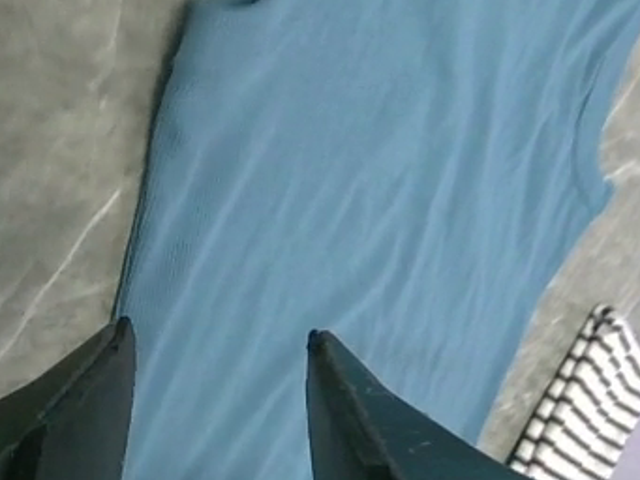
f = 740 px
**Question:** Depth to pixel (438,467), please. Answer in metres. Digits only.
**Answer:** 0.082

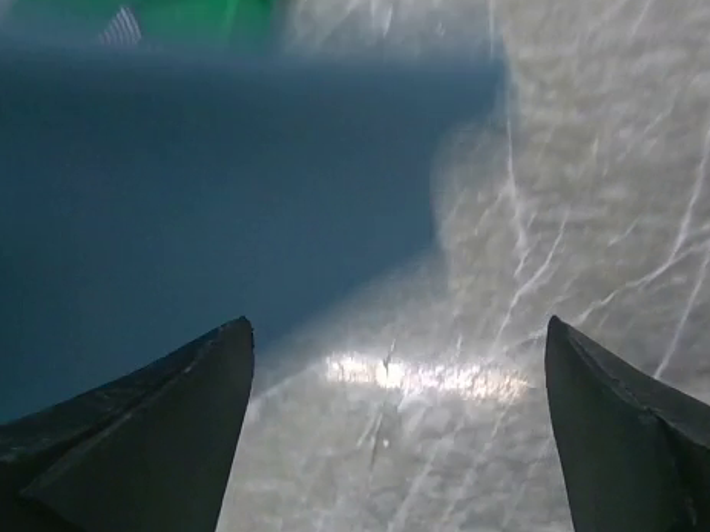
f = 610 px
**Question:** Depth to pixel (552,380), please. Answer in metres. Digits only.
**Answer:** 0.137

